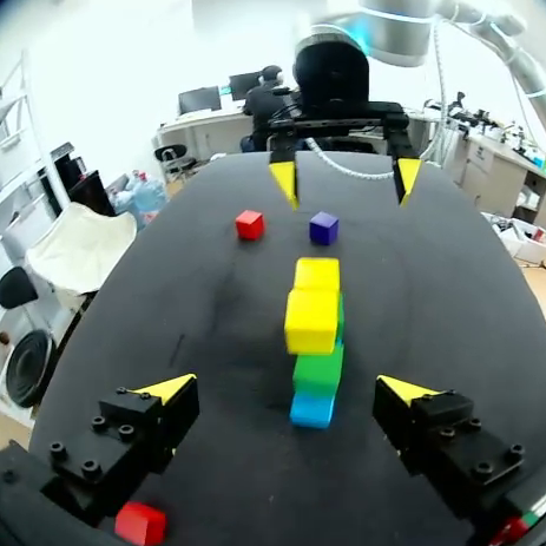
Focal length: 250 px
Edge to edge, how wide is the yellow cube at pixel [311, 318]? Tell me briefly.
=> 3.0 centimetres or so.
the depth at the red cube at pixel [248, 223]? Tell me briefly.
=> It's about 33.2 centimetres away.
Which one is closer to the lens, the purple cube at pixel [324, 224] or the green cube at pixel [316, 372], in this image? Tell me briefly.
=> The closer one is the green cube.
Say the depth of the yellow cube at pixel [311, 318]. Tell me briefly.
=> The camera is 14.9 centimetres from the yellow cube at pixel [311, 318].
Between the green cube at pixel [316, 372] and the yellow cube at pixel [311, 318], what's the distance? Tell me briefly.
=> ~3.6 centimetres
